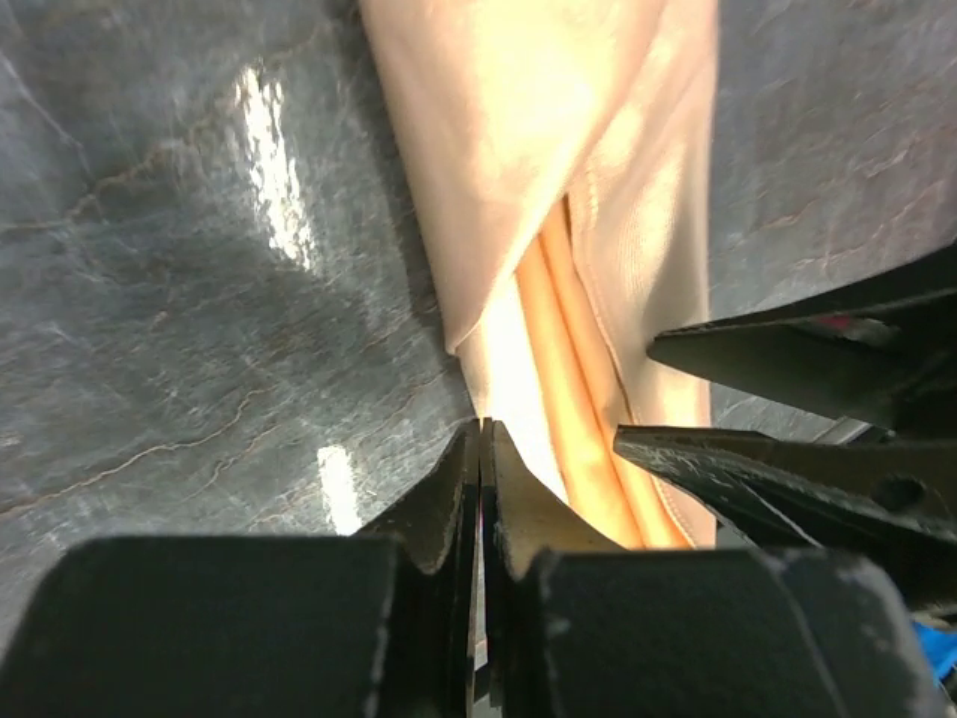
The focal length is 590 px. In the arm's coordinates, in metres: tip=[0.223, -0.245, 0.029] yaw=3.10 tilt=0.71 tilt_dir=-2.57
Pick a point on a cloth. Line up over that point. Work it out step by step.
Cloth: at (554, 118)
Spot straight below the gripper: (433, 395)
Error right in the image ~ 0.014 m
Error up in the image ~ 0.075 m
Image right, in the arm's axes = (cos(yaw), sin(yaw)) = (cos(3.10), sin(3.10)) = (-0.999, 0.042)
Image up, in the arm's axes = (-sin(yaw), cos(yaw)) = (-0.042, -0.999)
Move = error right * image right + error up * image up = 0.014 * (-0.999, 0.042) + 0.075 * (-0.042, -0.999) = (-0.017, -0.074) m
Target = tip + move = (0.223, -0.245) + (-0.017, -0.074) = (0.206, -0.319) m
Distance to move = sqrt((-0.017)**2 + (-0.074)**2) = 0.076 m
Lined up before the move (within 0.02 m)? 0.076 >= 0.02, so no
